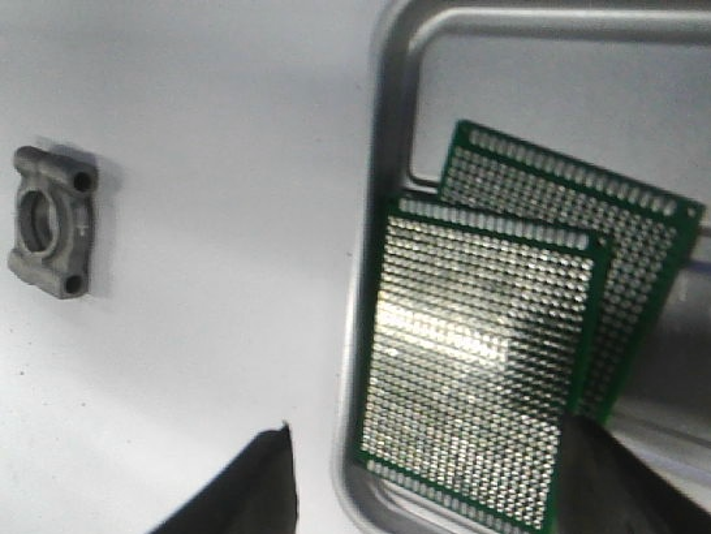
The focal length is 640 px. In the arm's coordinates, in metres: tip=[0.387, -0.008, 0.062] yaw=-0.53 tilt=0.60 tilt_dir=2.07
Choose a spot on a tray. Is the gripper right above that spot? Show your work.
Tray: at (392, 78)
Going straight down, the gripper lands at: (528, 414)
Gap right in the picture ≈ -0.032 m
Gap up in the picture ≈ 0.084 m
Picture right, in the arm's axes = (cos(yaw), sin(yaw)) = (cos(-0.53), sin(-0.53)) = (0.863, -0.506)
Picture up, in the arm's axes = (-sin(yaw), cos(yaw)) = (0.506, 0.863)
Move = gap right × picture right + gap up × picture up = -0.032 × (0.863, -0.506) + 0.084 × (0.506, 0.863) = (0.015, 0.089) m
Goal = tip + move = (0.387, -0.008) + (0.015, 0.089) = (0.402, 0.081) m
Distance to move = √(0.015² + 0.089²) = 0.090 m
Lined up (within 0.02 m)? 0.090 ≥ 0.02, so no
